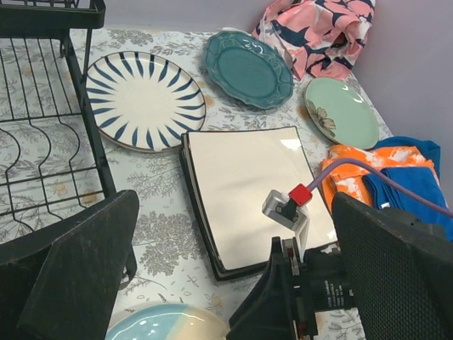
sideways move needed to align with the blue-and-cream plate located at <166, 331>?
left 8.0 cm
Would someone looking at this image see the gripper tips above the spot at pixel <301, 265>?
yes
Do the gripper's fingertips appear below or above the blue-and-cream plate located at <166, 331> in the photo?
above
